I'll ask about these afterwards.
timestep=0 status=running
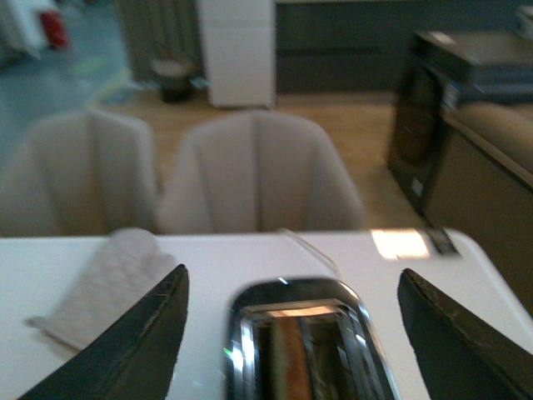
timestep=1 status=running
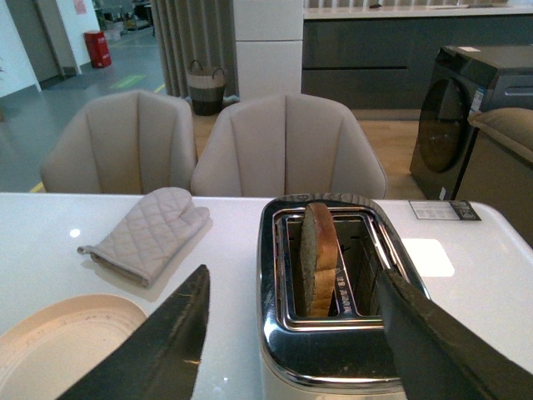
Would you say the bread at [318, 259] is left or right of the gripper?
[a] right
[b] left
a
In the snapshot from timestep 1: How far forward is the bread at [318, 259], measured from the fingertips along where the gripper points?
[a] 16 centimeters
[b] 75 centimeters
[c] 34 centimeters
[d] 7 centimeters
a
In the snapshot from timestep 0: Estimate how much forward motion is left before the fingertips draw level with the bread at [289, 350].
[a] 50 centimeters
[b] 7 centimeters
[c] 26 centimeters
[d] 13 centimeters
d
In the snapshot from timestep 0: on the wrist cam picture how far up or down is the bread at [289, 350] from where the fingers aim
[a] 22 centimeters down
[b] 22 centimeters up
a
